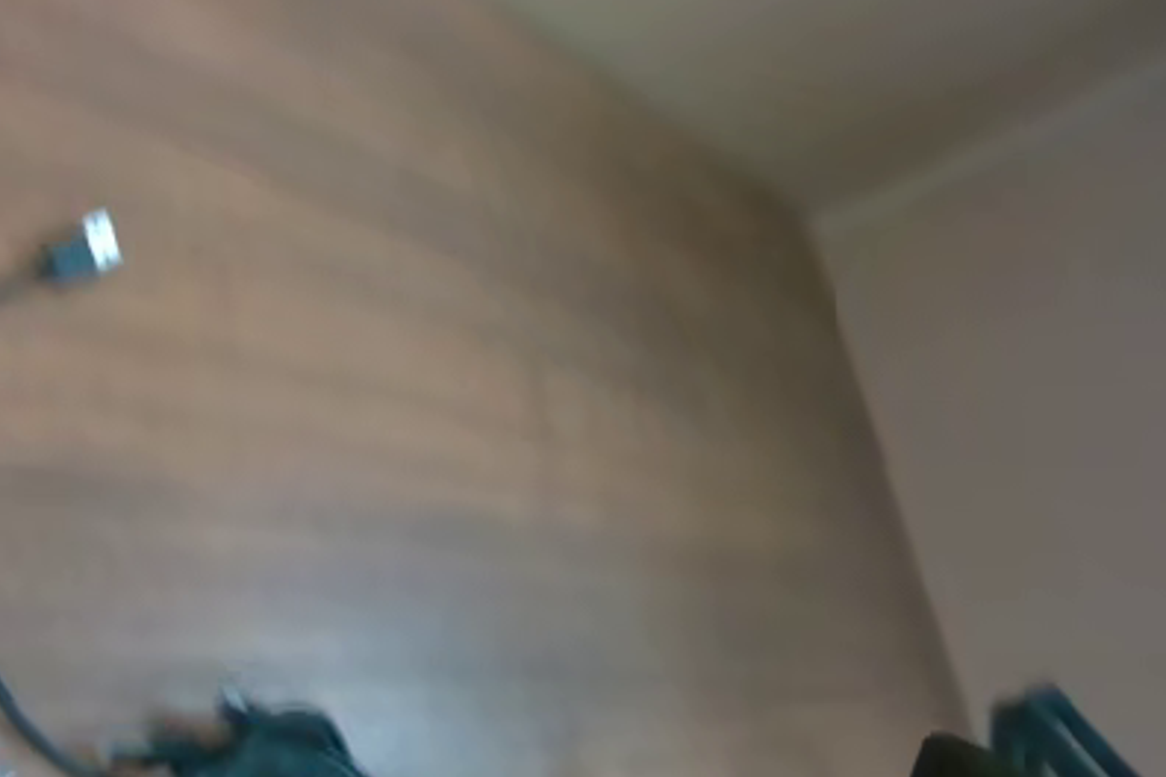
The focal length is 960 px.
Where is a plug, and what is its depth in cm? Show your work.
Position in the image: (83, 257)
Edge pixels: (42, 265), (113, 237)
Apparent size = √((113 - 42)² + (265 - 237)²) = 76 px
Physical size ≈ 2.7 cm
Distance from the camera = focal length · physical size / apparent size = 960 · 2.7 / 76 = 34.1 cm
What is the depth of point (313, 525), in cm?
39.1
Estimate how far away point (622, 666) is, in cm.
51.5
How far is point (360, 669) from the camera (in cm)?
38.4
